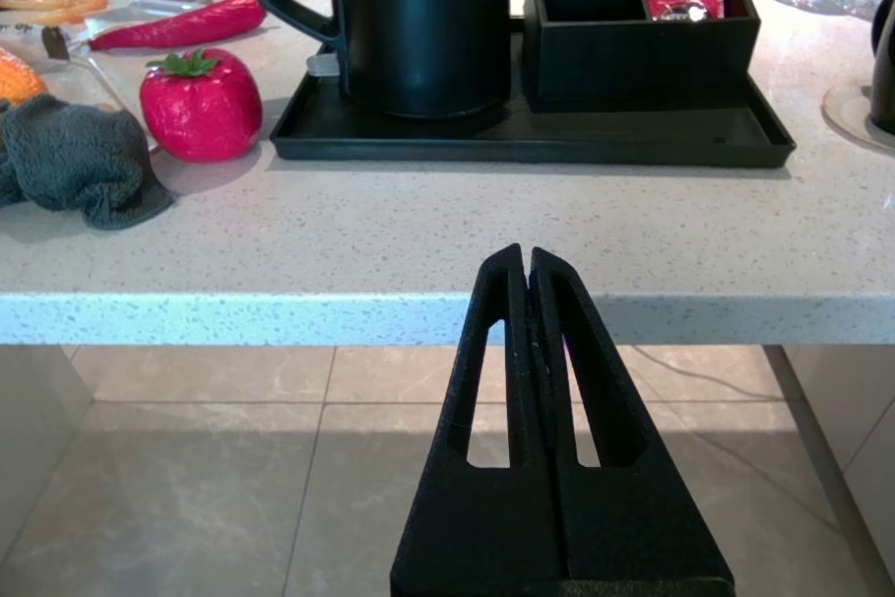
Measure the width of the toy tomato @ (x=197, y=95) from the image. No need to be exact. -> approximately 7 cm
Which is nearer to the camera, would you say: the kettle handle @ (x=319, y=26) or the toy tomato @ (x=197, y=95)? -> the toy tomato
